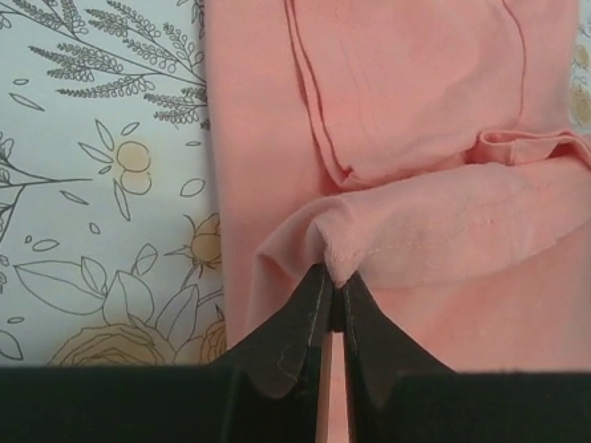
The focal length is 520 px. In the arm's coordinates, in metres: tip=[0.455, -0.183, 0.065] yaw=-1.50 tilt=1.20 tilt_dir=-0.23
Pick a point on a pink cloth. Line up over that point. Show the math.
Pink cloth: pixel (392, 32)
Going straight down, the gripper lands at: (260, 289)
Gap right in the image ≈ 0.057 m
Gap up in the image ≈ 0.117 m
Image right, in the arm's axes = (cos(yaw), sin(yaw)) = (cos(-1.50), sin(-1.50)) = (0.071, -0.997)
Image up, in the arm's axes = (-sin(yaw), cos(yaw)) = (0.997, 0.071)
Move = gap right × image right + gap up × image up = 0.057 × (0.071, -0.997) + 0.117 × (0.997, 0.071) = (0.121, -0.049) m
Target = tip + move = (0.455, -0.183) + (0.121, -0.049) = (0.576, -0.232) m
Length of the move = √(0.121² + (-0.049)²) = 0.131 m
Lined up to begin with (within 0.02 m)? 0.131 ≥ 0.02, so no
